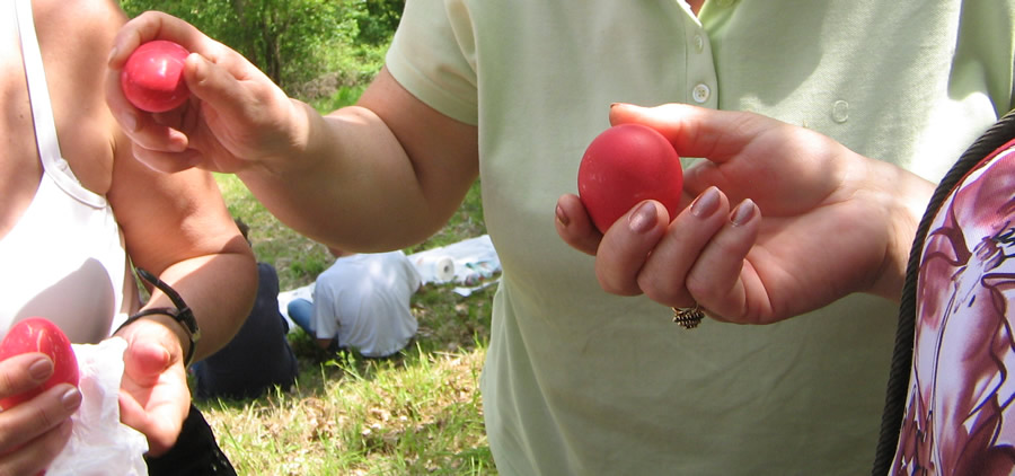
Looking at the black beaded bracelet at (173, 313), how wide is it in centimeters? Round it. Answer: about 5 cm
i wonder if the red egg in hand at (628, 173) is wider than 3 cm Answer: yes
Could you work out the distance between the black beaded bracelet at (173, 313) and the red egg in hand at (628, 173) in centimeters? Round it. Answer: about 26 cm
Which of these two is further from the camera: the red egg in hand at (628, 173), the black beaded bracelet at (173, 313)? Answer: the black beaded bracelet
